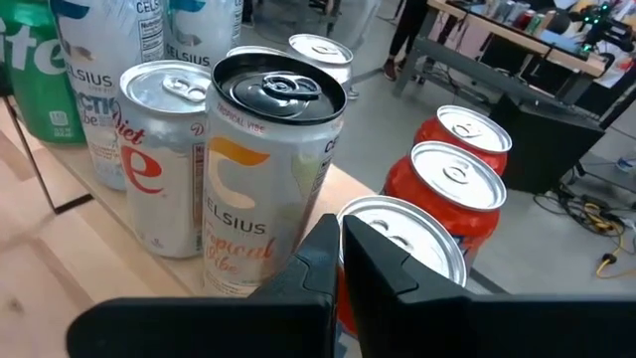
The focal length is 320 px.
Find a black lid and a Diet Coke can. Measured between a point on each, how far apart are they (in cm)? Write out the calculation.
Black lid: at (247, 93), depth ≈ 12.0 cm
Diet Coke can: at (158, 158), depth ≈ 16.3 cm
Offset across the image ≈ 5.9 cm
Depth offset = 16.3 − 12.0 = 4.3 cm
Straight-line distance = √(offset across the image² + depth offset²) = √(5.9² + 4.3²) = 7.3 cm
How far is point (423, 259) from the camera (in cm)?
12.3
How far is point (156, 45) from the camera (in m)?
0.202
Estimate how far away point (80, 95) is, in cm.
20.6
